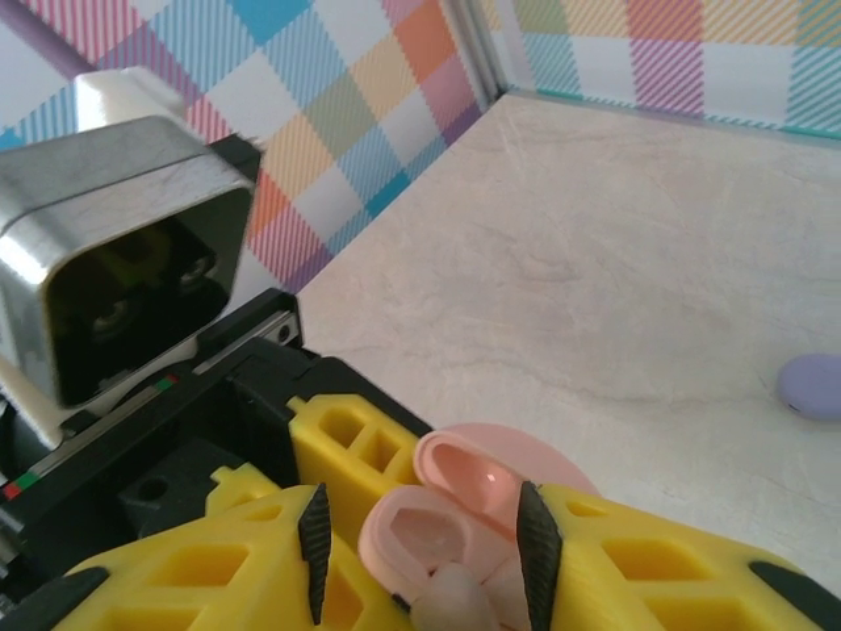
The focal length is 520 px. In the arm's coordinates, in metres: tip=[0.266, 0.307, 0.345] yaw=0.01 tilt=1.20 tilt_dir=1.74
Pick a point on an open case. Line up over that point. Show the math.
Open case: pixel (478, 473)
Going straight down, the gripper lands at: (460, 544)
Offset right in the picture ~ 0.006 m
Offset up in the picture ~ 0.014 m
Picture right, in the arm's axes = (cos(yaw), sin(yaw)) = (cos(0.01), sin(0.01)) = (1.000, 0.010)
Picture up, in the arm's axes = (-sin(yaw), cos(yaw)) = (-0.010, 1.000)
Move = offset right * picture right + offset up * picture up = 0.006 * (1.000, 0.010) + 0.014 * (-0.010, 1.000) = (0.006, 0.014) m
Goal = tip + move = (0.266, 0.307) + (0.006, 0.014) = (0.272, 0.321) m
Distance to move = sqrt(0.006**2 + 0.014**2) = 0.015 m
Already lined up (within 0.02 m)? 0.015 < 0.02, so yes
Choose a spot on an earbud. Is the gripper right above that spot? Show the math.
Earbud: pixel (454, 606)
Going straight down, the gripper lands at: (460, 544)
Offset right in the picture ~ 0.001 m
Offset up in the picture ~ -0.013 m
Picture right, in the arm's axes = (cos(yaw), sin(yaw)) = (cos(0.01), sin(0.01)) = (1.000, 0.010)
Picture up, in the arm's axes = (-sin(yaw), cos(yaw)) = (-0.010, 1.000)
Move = offset right * picture right + offset up * picture up = 0.001 * (1.000, 0.010) + (-0.013) * (-0.010, 1.000) = (0.001, -0.013) m
Goal = tip + move = (0.266, 0.307) + (0.001, -0.013) = (0.267, 0.294) m
Distance to move = sqrt(0.001**2 + (-0.013)**2) = 0.013 m
Lined up (within 0.02 m)? 0.013 < 0.02, so yes
